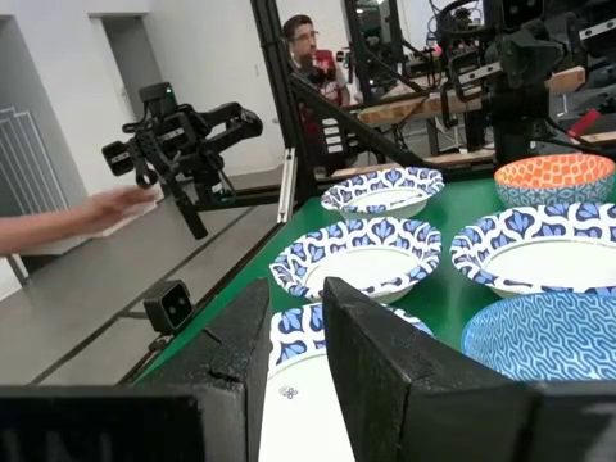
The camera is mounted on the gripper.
Question: Is the light blue bowl at (542, 335) still farther away than 63 millimetres along the line the tool tip is pointing? Reply YES or NO.
Answer: YES

Question: What is the current distance between the fingertips and the orange-red bowl at (584, 184), in mm? Leave out the unit.
Answer: 421

Question: What's the lateral misalignment of the light blue bowl at (542, 335) relative to the jaws, in mm? Leave out the unit. Positive means right.
Answer: 165

